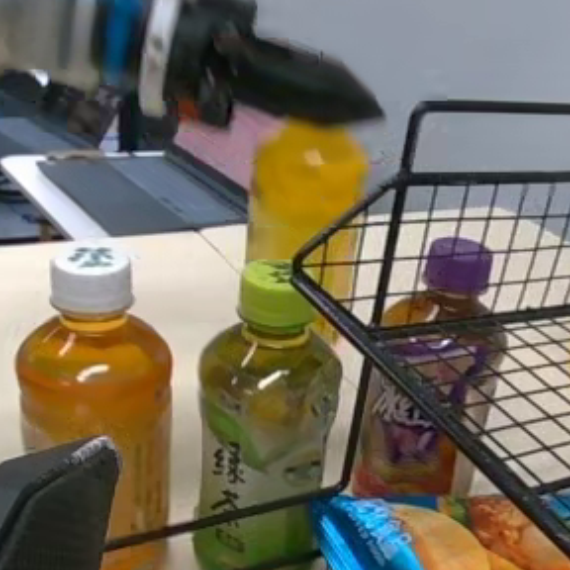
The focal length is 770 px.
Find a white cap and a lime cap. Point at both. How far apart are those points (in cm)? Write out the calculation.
White cap: at (90, 272), depth: about 27.6 cm
Lime cap: at (270, 301), depth: about 29.1 cm
Offset in the image plane: about 6.4 cm
Depth offset = 29.1 - 27.6 = 1.5 cm
Straight-line distance = sqrt(offset in the image plane^2 + depth offset^2) = sqrt(6.4^2 + 1.5^2) = 6.6 cm
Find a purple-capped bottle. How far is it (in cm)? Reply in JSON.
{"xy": [410, 456], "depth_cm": 36.8}
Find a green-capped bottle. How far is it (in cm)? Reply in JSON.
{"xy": [270, 377], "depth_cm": 30.1}
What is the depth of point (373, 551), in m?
0.281
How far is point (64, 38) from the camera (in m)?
0.345
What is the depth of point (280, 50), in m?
0.351
